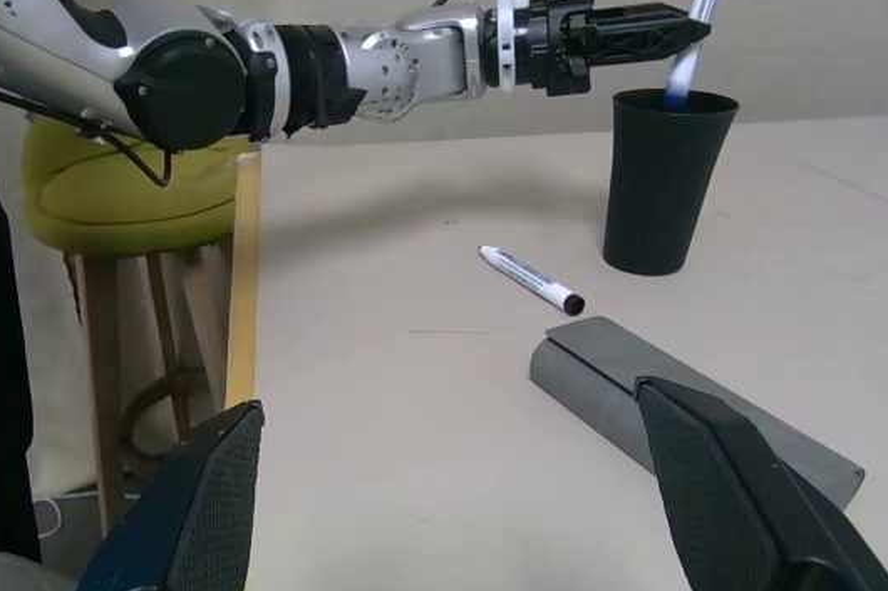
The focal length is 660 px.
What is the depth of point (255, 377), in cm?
38.9
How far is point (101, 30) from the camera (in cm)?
33.9
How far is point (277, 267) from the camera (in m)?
0.51
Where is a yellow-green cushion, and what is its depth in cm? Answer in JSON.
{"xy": [94, 205], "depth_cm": 83.5}
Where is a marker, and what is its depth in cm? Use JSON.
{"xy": [545, 287], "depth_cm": 45.7}
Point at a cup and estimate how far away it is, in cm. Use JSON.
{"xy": [667, 146], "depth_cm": 43.2}
